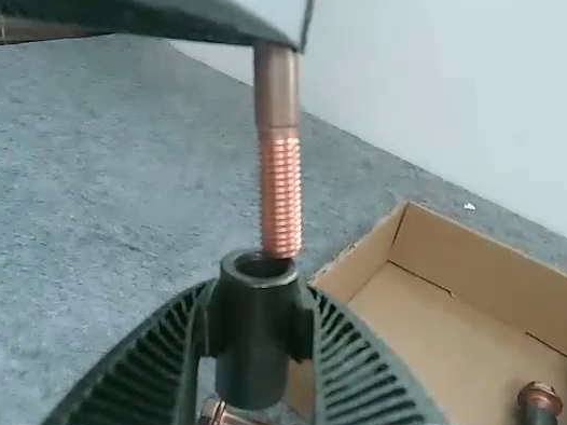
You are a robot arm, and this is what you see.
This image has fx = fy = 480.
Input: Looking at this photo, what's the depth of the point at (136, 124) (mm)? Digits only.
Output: 480
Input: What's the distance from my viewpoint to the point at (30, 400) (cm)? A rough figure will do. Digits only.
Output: 23
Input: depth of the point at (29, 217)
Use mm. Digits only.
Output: 335
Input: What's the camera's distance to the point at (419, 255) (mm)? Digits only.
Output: 339
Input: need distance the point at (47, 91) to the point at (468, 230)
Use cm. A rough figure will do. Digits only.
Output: 44
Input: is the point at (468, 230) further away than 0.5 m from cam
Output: Nope
